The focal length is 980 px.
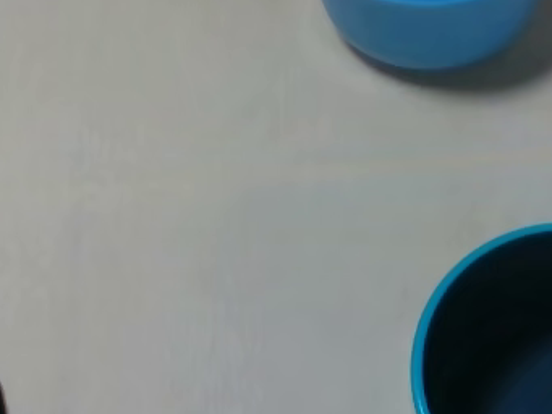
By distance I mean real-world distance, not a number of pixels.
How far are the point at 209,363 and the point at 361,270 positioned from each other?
0.07 m

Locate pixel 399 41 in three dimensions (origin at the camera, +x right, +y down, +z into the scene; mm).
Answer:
(56, -75, 442)

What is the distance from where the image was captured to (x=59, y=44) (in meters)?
0.51

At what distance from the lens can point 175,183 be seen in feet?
1.49

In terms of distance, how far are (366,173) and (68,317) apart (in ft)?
0.47

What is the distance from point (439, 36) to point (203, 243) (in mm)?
139

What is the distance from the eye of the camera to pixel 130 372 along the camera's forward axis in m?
0.40

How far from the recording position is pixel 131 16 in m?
0.52

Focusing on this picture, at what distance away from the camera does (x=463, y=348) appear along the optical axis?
37.4 centimetres

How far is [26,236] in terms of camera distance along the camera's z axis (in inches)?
17.56

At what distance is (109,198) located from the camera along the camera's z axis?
453 mm

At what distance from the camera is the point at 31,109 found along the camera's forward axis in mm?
487

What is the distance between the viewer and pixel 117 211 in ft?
1.47

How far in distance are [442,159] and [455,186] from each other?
0.64 inches

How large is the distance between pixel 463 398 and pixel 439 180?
10.4cm

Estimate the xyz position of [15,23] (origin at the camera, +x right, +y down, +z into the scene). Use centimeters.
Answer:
(-13.3, -9.4, 52.1)

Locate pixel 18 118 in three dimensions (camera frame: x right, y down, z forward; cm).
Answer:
(-12.2, -4.2, 48.5)

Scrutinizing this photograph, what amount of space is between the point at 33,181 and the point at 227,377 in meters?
0.14
